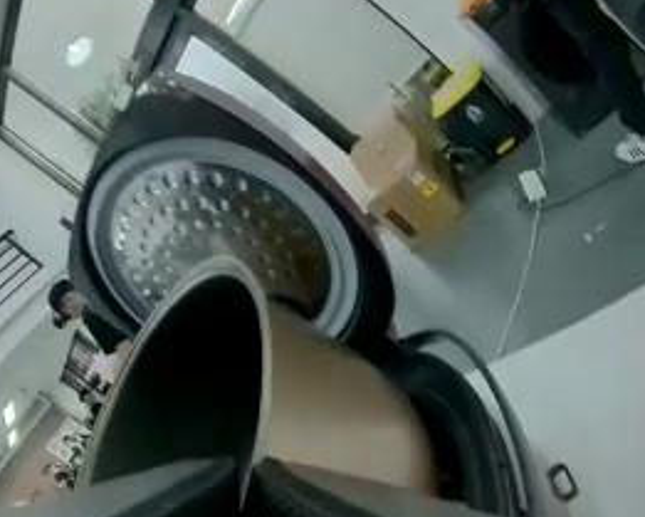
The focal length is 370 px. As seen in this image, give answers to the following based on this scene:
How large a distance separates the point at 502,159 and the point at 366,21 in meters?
1.384

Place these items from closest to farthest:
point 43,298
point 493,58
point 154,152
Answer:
point 154,152, point 493,58, point 43,298

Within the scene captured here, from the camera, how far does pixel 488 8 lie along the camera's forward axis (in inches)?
61.66

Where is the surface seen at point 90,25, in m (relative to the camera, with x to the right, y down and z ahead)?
(-2.105, -2.276, 2.822)

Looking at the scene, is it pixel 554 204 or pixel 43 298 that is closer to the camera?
pixel 554 204

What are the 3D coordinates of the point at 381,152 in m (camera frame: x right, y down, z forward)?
(0.428, -0.751, 2.641)

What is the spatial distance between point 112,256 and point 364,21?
291.0 cm

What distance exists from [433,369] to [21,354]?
5.267 m

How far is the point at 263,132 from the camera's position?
8.67 inches

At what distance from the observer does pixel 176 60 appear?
9.728 ft

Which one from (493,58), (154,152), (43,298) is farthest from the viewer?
(43,298)

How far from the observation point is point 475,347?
156.2 cm

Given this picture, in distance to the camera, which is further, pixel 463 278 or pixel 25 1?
pixel 25 1

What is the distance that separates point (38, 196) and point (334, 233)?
4963 mm

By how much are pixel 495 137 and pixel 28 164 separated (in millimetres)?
4984

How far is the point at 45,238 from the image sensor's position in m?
4.166

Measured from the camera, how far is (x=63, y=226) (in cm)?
387.3

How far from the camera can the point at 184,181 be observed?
0.836 ft

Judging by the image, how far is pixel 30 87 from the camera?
10.637ft

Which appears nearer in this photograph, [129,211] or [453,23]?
[129,211]

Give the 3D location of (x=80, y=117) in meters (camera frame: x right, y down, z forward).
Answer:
(-2.585, -1.603, 3.434)

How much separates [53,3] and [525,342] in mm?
4586

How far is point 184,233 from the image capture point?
0.943 feet
